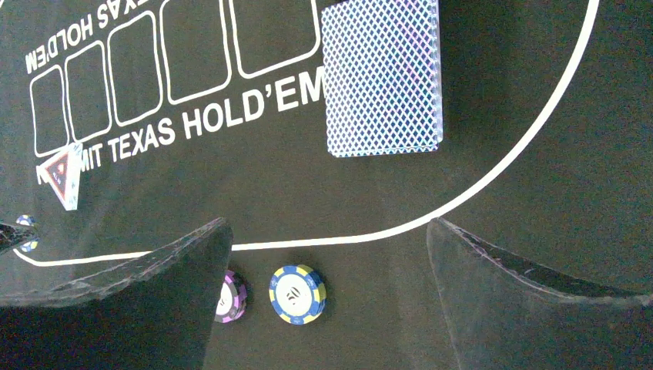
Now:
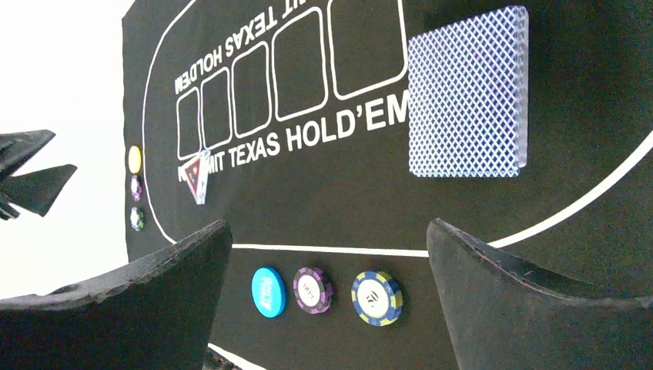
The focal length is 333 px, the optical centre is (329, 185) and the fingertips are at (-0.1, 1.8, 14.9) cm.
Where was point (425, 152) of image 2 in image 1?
[344, 130]
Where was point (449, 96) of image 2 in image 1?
[366, 70]
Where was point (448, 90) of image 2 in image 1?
[365, 64]
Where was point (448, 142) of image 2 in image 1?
[368, 119]
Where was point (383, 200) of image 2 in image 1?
[300, 185]
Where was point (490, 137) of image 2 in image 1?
[409, 111]
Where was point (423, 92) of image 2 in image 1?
[340, 66]
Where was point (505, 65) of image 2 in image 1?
[421, 37]
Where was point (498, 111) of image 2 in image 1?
[416, 84]
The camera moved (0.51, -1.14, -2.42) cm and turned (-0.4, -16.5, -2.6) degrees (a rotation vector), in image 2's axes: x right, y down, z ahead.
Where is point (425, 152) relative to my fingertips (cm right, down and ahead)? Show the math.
In image 1: (344, 130)
Lens distortion: small
Corrected for the turn = (344, 130) rotated by (0.4, 16.5, 2.6) degrees = (447, 127)
Shift in y = 127 - 152 = -25 px
Pixels from centre = 127 - 185 = -58 px
Depth = (focal length * move down - pixels from centre * move ahead) / shift = (333 * (-1.14) - (-58) * (-2.42)) / (-25) = (-379.62 - 140.36) / (-25) = -519.98 / (-25) = 20.8 cm
Right of the camera = (x - centre x) * depth / focal length = (425 - 329) * 20.8 / 333 = 6.0 cm
Down from the camera = (y - centre y) * depth / focal length = (152 - 185) * 20.8 / 333 = -2.1 cm
From the fingertips = (right, down, depth) - fingertips = (6.0, -2.1, 20.8) - (-0.1, 1.8, 14.9) = (6.1, -3.9, 5.9) cm
Would the fingertips close on that exact spot? no
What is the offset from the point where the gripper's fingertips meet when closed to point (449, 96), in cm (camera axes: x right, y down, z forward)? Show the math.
In image 1: (366, 70)
Lens distortion: small
Corrected for the turn = (366, 70) rotated by (0.4, 16.5, 2.6) degrees = (475, 62)
Shift in y = 62 - 96 = -34 px
Pixels from centre = 62 - 185 = -123 px
Depth = (focal length * move down - pixels from centre * move ahead) / shift = (333 * (-1.14) - (-123) * (-2.42)) / (-34) = (-379.62 - 297.66) / (-34) = -677.28 / (-34) = 19.9 cm
Right of the camera = (x - centre x) * depth / focal length = (449 - 329) * 19.9 / 333 = 7.2 cm
Down from the camera = (y - centre y) * depth / focal length = (96 - 185) * 19.9 / 333 = -5.3 cm
From the fingertips = (right, down, depth) - fingertips = (7.2, -5.3, 19.9) - (-0.1, 1.8, 14.9) = (7.3, -7.1, 5.0) cm
Would the fingertips close on that exact spot? no
